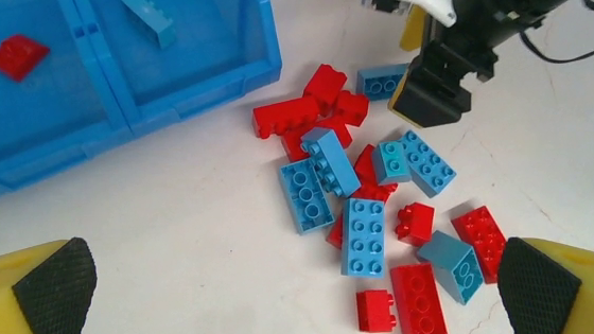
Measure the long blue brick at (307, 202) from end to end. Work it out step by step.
Real size ≈ 6.4 cm
Endpoints: (294, 163), (317, 228)
Apparent size = √((317 − 294)² + (228 − 163)²) = 69 px
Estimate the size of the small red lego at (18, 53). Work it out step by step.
Real size ≈ 4.2 cm
Endpoints: (1, 71), (32, 40)
Apparent size = √((32 − 1)² + (71 − 40)²) = 44 px
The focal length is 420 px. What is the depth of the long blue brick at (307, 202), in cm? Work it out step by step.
Distance from the camera = focal length × real size / apparent size = 420 × 6.4 / 69 = 39.0 cm
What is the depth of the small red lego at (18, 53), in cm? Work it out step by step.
Distance from the camera = focal length × real size / apparent size = 420 × 4.2 / 44 = 40.1 cm
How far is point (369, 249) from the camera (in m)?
0.35
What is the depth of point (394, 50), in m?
0.50
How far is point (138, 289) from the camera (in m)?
0.36
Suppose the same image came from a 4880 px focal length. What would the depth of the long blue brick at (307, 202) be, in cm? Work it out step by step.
Distance from the camera = focal length × real size / apparent size = 4880 × 6.4 / 69 = 452.6 cm
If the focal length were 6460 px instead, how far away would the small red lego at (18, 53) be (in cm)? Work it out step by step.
Distance from the camera = focal length × real size / apparent size = 6460 × 4.2 / 44 = 616.6 cm
